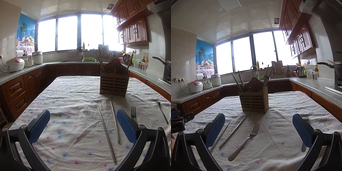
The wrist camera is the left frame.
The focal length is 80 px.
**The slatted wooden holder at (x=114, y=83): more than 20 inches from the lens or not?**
nope

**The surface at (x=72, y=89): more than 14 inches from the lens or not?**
yep

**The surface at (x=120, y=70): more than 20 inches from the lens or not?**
nope

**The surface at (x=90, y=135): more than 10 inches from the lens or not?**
nope

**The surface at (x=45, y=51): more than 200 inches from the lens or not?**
nope

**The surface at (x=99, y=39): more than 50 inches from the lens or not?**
yep

